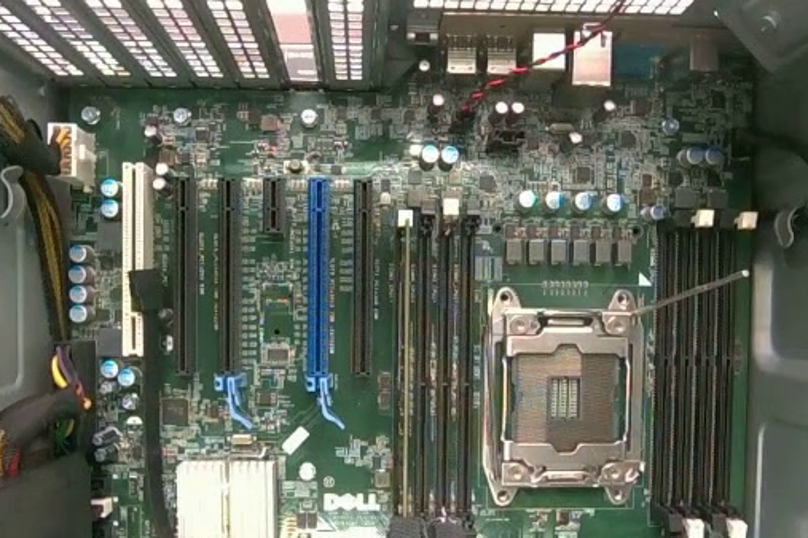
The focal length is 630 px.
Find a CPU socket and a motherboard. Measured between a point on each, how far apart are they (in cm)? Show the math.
CPU socket: at (564, 370), depth ~ 29.5 cm
Motherboard: at (411, 280), depth ~ 29.2 cm
Gap in the image plane ~ 8.3 cm
Depth gap = 29.5 - 29.2 = 0.3 cm
Distance = sqrt(gap in the image plane**2 + depth gap**2) = sqrt(8.3**2 + 0.3**2) = 8.3 cm
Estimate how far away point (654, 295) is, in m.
0.299
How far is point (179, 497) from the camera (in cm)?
28.4
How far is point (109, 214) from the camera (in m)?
0.280
